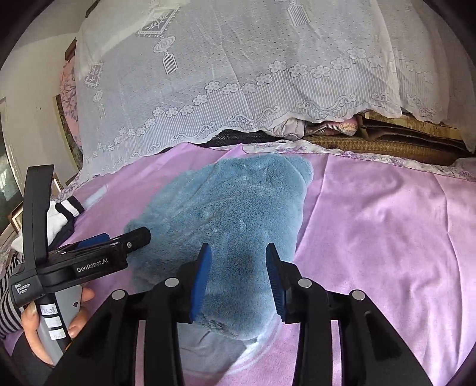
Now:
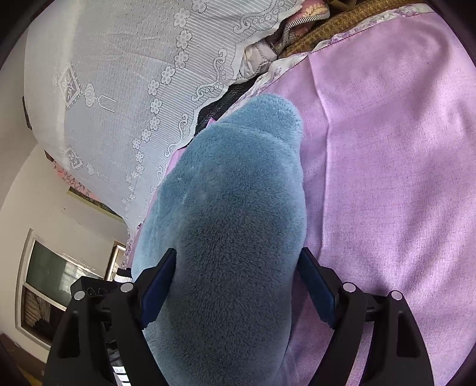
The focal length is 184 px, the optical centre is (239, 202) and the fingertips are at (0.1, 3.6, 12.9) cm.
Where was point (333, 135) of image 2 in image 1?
[321, 197]
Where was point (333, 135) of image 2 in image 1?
[321, 198]
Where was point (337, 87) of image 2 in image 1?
[334, 178]
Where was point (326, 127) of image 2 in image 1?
[319, 192]
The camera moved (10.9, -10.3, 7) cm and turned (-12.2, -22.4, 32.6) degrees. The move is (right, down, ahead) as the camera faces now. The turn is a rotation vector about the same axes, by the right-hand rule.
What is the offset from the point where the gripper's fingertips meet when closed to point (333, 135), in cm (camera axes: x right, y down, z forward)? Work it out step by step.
Match in image 1: (321, 197)
Lens distortion: noticeable, but triangulation still works here
With the camera's turn undone = (321, 197) rotated by (12.2, 22.4, -32.6) degrees = (400, 64)
Parallax in y = 64 - 135 = -71 px
Pixels from centre = 64 - 202 = -138 px
Depth = (focal length * move down - pixels from centre * move ahead) / parallax = (184 * (-10.3) - (-138) * 7) / (-71) = (-1895.2 - (-966)) / (-71) = -929.2 / (-71) = 13.1 cm
Right of the camera ~ 7.8 cm
Down from the camera ~ -5.7 cm
Offset = (right, down, depth) - fingertips = (7.8, -5.7, 13.1) - (0.1, 3.6, 12.9) = (7.7, -9.3, 0.2) cm
If I closed now, would that point be between the fingertips? no
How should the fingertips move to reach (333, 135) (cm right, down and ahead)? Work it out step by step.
Match in image 1: (321, 198)
Lens distortion: noticeable, but triangulation still works here
With the camera's turn undone = (321, 198) rotated by (12.2, 22.4, -32.6) degrees = (401, 65)
Parallax in y = 65 - 135 = -70 px
Pixels from centre = 65 - 202 = -137 px
Depth = (focal length * move down - pixels from centre * move ahead) / parallax = (184 * (-10.3) - (-137) * 7) / (-70) = (-1895.2 - (-959)) / (-70) = -936.2 / (-70) = 13.4 cm
Right of the camera ~ 8.0 cm
Down from the camera ~ -5.7 cm
Offset = (right, down, depth) - fingertips = (8.0, -5.7, 13.4) - (0.1, 3.6, 12.9) = (7.9, -9.3, 0.5) cm
If I closed now, would that point be between the fingertips? no
